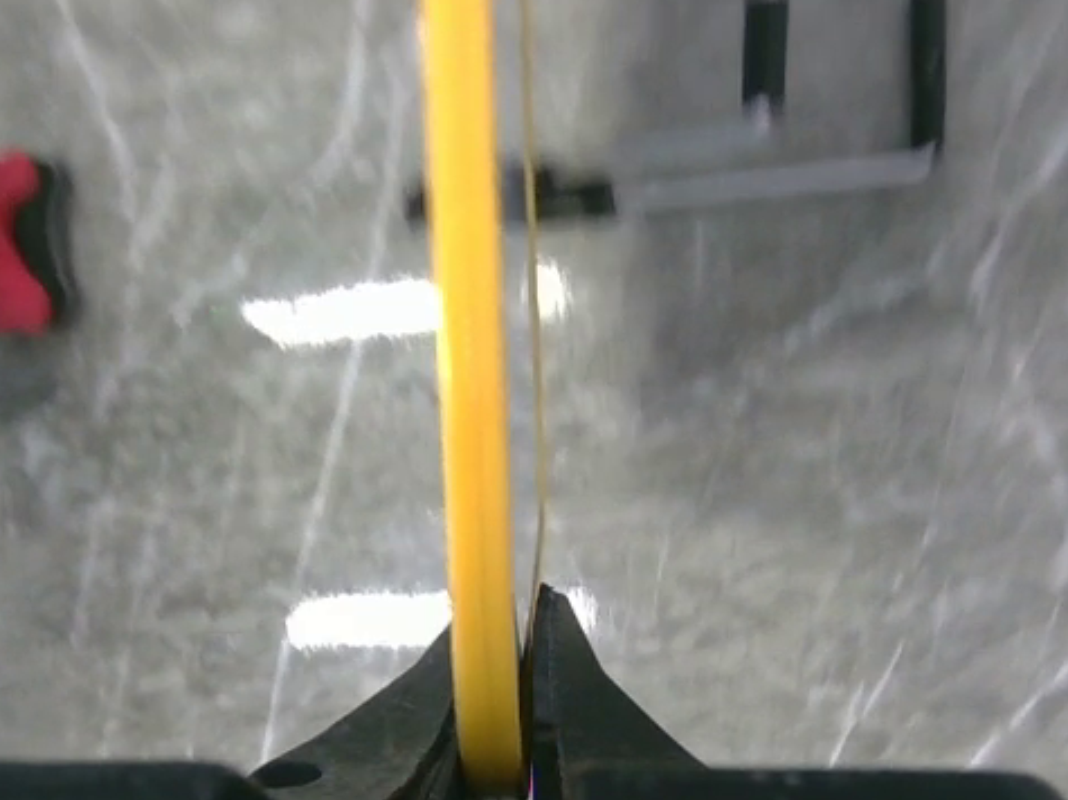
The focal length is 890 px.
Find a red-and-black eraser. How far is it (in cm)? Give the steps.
Position in the image: (16, 192)
Endpoints: (15, 151), (23, 333)
Apparent size = √((23 - 15)² + (333 - 151)²) = 182 px
True size ≈ 7.3 cm
Depth = focal length × true size / apparent size = 890 × 7.3 / 182 = 35.7 cm
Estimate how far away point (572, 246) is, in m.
0.33
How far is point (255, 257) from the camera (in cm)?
35.7
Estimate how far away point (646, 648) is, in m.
0.35
